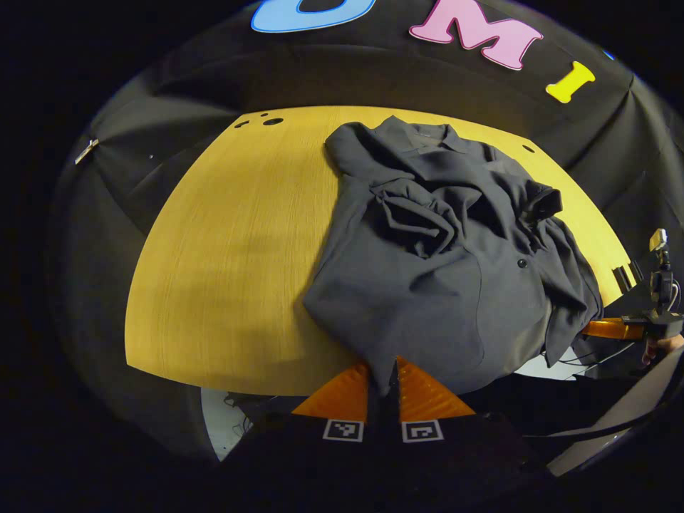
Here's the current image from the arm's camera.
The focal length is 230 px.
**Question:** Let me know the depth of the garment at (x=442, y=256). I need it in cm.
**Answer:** Approximately 20.1 cm.

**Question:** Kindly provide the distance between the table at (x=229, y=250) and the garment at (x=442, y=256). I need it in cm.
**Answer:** The distance is about 25.0 cm.

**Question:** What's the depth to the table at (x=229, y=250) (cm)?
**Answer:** Around 26.7 cm.

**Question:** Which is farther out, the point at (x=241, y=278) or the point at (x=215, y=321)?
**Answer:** Looks like the point at (x=241, y=278).

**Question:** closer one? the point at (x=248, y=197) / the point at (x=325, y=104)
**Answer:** The point at (x=248, y=197) is in front.

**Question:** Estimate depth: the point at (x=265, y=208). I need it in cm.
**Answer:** Looks like 31.1 cm.

